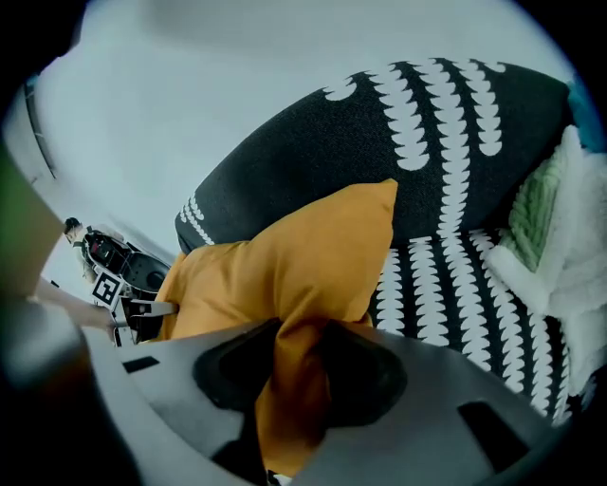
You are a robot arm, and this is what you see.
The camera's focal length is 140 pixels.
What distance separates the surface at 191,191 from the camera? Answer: Approx. 0.390m.
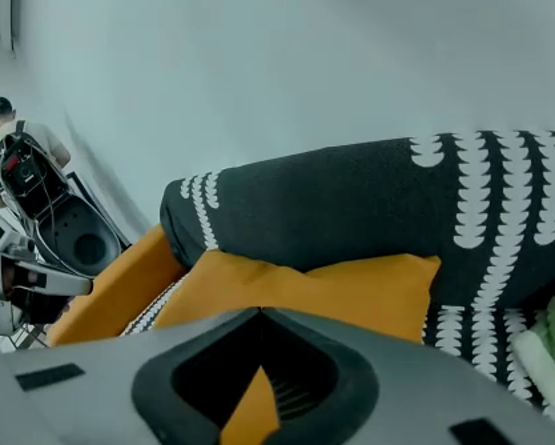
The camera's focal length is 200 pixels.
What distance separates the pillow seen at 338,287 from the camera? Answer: Approx. 0.261m.
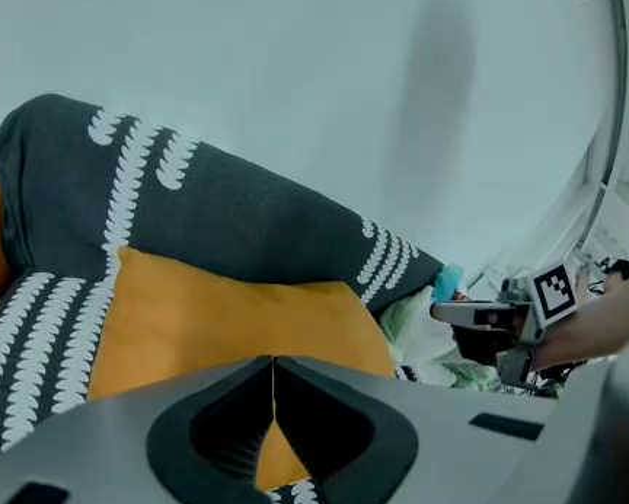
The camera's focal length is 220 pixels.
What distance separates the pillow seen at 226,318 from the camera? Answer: Approx. 0.269m.
